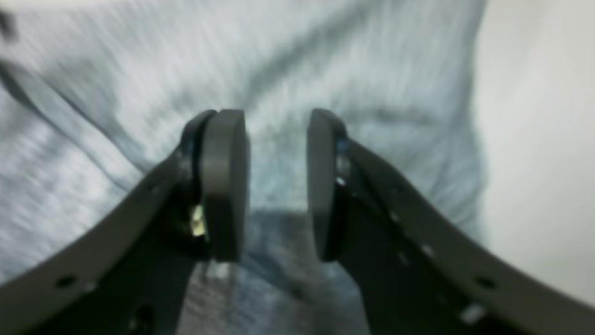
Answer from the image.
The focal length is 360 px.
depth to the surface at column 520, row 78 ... 12.8cm
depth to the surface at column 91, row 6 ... 12.4cm
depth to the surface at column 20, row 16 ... 12.4cm
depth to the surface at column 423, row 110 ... 12.9cm
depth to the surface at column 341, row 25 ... 12.7cm
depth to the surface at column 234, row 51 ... 12.7cm
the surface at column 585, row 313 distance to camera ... 4.8cm
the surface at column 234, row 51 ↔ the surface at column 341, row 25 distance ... 4.0cm
